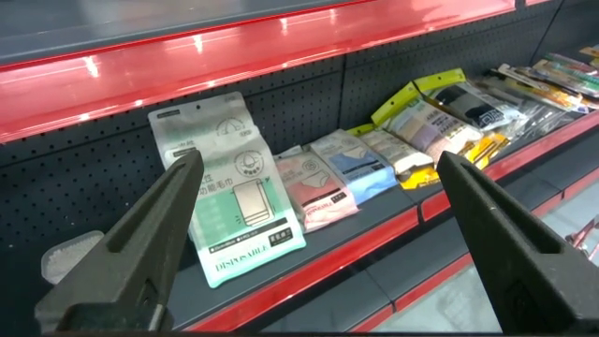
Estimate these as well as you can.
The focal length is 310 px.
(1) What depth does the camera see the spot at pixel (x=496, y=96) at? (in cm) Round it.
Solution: 83 centimeters.
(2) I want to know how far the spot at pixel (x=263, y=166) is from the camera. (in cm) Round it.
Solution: 57 centimeters.
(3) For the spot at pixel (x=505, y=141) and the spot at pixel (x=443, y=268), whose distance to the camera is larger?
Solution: The spot at pixel (x=443, y=268).
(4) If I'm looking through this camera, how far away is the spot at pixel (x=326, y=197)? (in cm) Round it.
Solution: 60 centimeters.
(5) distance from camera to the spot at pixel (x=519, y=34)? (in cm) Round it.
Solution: 96 centimeters.
